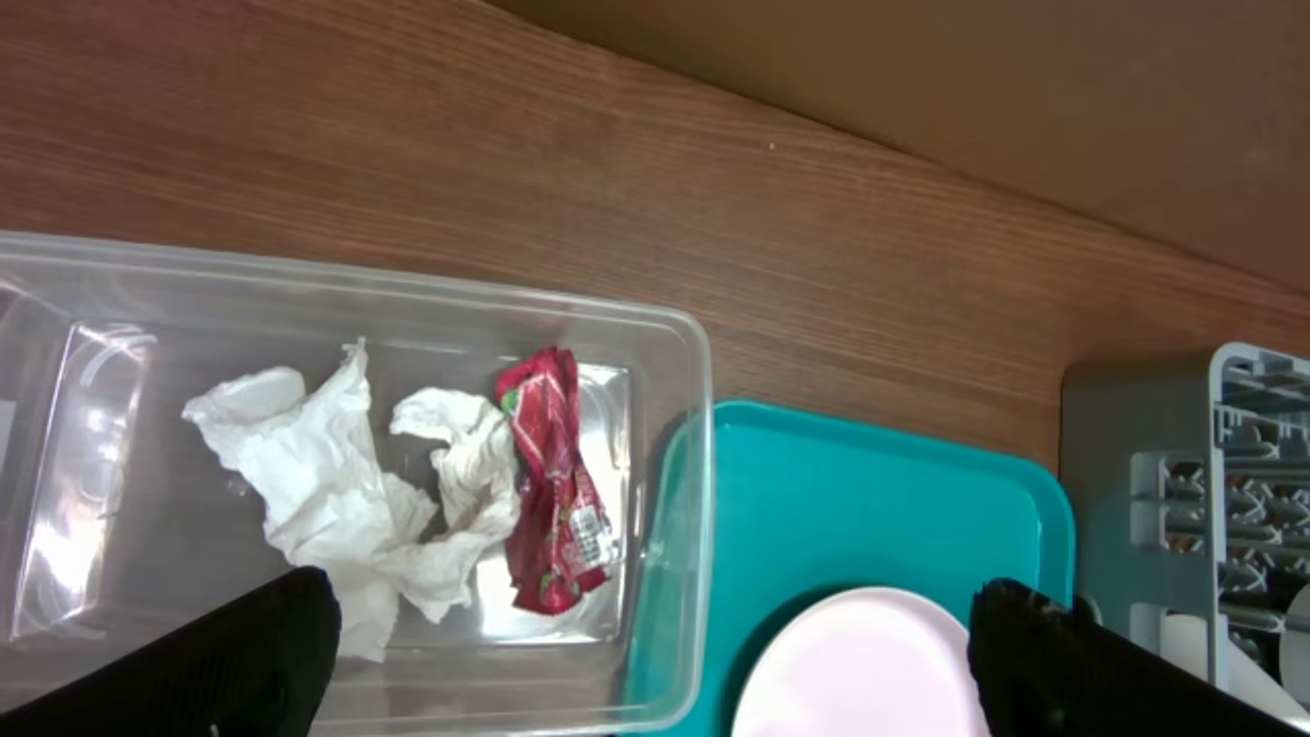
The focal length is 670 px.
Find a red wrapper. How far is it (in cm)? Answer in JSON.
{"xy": [561, 541], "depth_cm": 34.4}
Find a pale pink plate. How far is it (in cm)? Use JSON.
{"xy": [862, 668], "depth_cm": 41.6}
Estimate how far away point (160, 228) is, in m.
0.35
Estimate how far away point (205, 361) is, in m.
0.34
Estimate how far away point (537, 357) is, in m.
0.36
